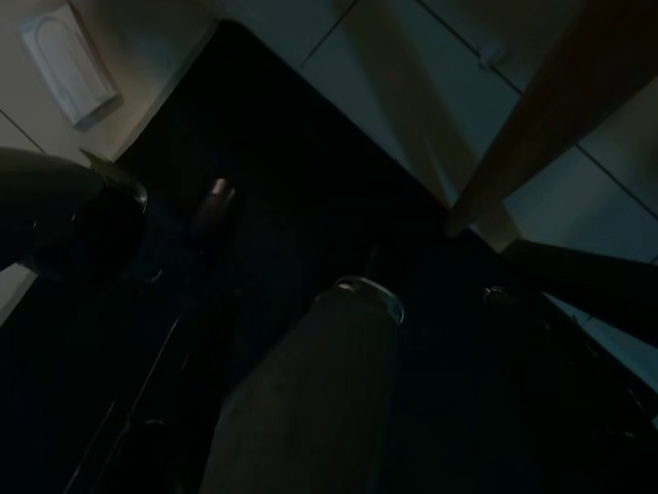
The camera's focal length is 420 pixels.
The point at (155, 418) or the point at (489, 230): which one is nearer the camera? the point at (155, 418)
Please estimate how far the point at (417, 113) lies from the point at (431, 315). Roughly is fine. roughly 29 cm
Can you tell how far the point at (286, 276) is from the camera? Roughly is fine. roughly 62 cm
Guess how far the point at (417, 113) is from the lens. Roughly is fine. roughly 59 cm
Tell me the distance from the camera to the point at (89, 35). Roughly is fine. roughly 62 cm
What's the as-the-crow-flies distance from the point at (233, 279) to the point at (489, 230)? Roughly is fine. roughly 38 cm
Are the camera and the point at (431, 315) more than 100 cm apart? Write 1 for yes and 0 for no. 0
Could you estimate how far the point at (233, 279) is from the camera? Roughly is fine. roughly 62 cm
